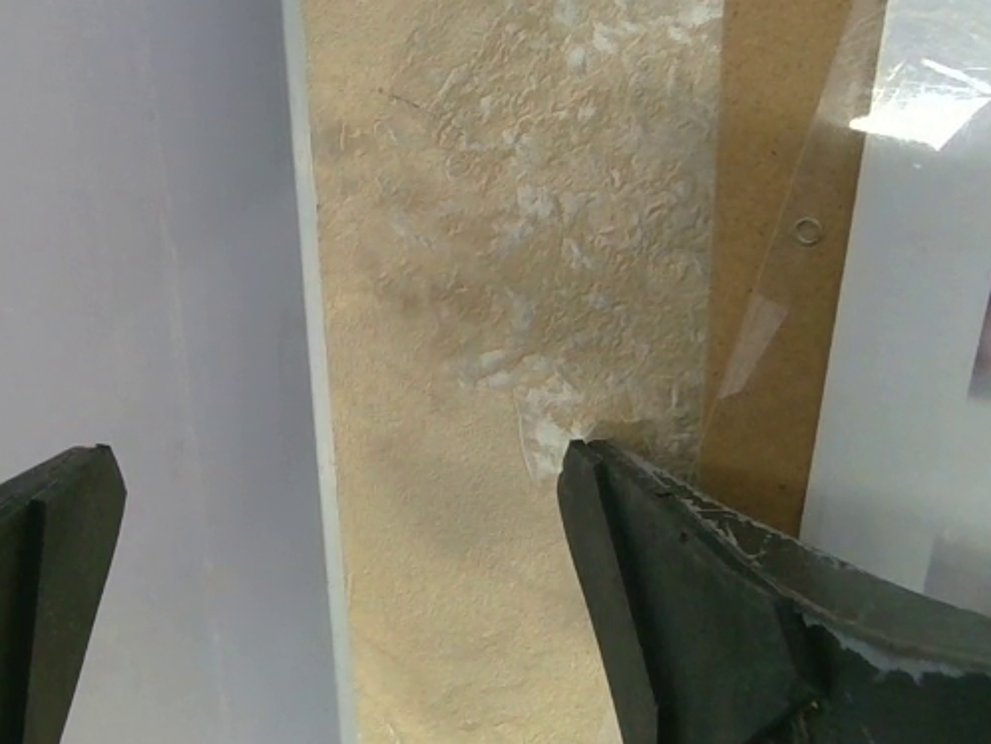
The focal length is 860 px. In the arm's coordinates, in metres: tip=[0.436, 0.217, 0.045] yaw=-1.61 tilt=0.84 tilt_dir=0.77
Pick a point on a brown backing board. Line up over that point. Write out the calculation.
Brown backing board: pixel (781, 229)
Where the gripper would land: (444, 411)
Gap right in the image: about 0.059 m
Gap up in the image: about 0.044 m
Image right, in the arm's axes = (cos(yaw), sin(yaw)) = (cos(-1.61), sin(-1.61)) = (-0.039, -0.999)
Image up, in the arm's axes = (-sin(yaw), cos(yaw)) = (0.999, -0.039)
Move = gap right * image right + gap up * image up = 0.059 * (-0.039, -0.999) + 0.044 * (0.999, -0.039) = (0.042, -0.061) m
Target = tip + move = (0.436, 0.217) + (0.042, -0.061) = (0.478, 0.156) m
Distance to move = sqrt(0.042^2 + (-0.061)^2) = 0.074 m
Lined up to begin with (within 0.02 m)? 0.074 >= 0.02, so no
